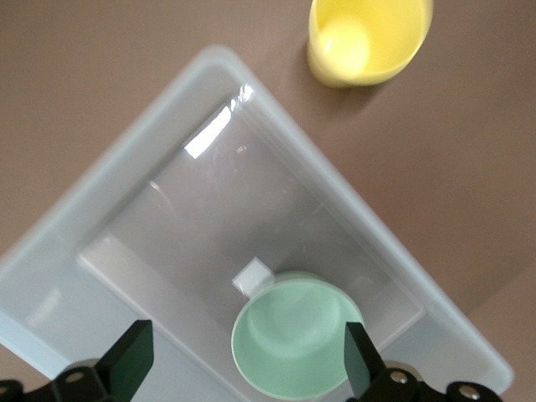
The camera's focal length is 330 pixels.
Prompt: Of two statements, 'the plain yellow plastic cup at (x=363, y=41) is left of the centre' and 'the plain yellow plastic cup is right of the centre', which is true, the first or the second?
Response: the second

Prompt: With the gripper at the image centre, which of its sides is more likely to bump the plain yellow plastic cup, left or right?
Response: right

